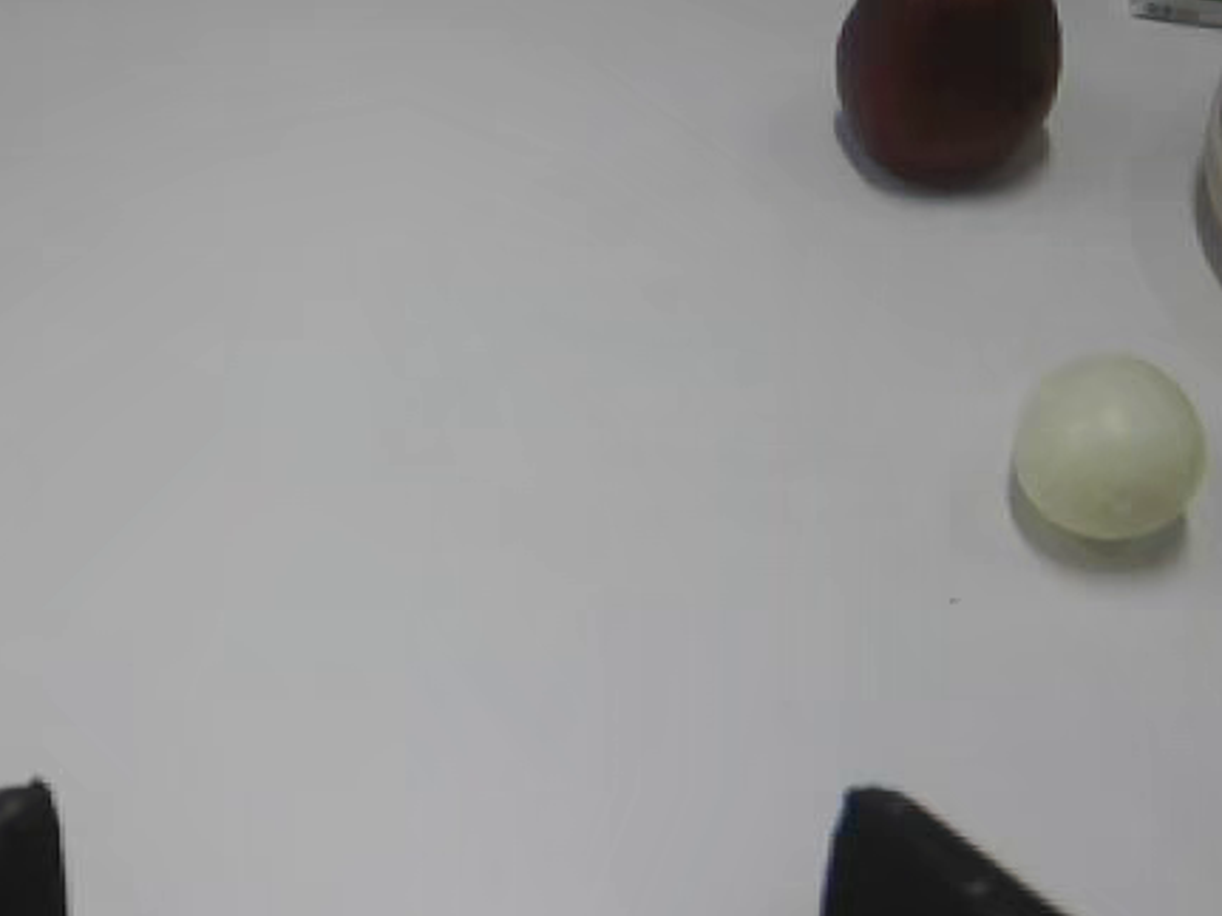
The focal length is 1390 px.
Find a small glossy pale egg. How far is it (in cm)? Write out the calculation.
Location: (1112, 446)
Edges: (1069, 531), (1153, 364)
Apparent size = sqrt((1153 - 1069)^2 + (531 - 364)^2) = 187 px
Real size: about 5.2 cm
Depth = focal length * real size / apparent size = 1390 * 5.2 / 187 = 38.7 cm
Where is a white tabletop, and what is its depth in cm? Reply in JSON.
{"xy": [435, 452], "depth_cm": 45.4}
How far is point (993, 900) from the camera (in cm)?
9.5
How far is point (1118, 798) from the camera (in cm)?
35.9
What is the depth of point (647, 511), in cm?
43.1
